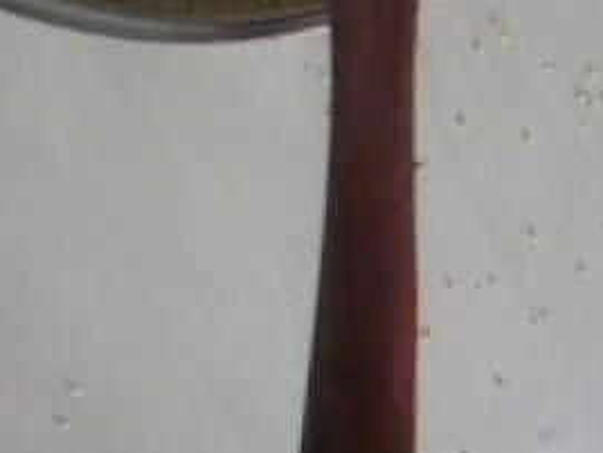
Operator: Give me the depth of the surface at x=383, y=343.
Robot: Its depth is about 11cm.
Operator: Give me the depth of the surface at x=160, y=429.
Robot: Its depth is about 22cm.
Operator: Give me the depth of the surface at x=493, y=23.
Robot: Its depth is about 21cm.
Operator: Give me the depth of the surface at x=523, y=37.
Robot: Its depth is about 21cm.
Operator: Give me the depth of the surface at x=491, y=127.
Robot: Its depth is about 22cm.
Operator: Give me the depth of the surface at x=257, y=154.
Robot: Its depth is about 20cm.
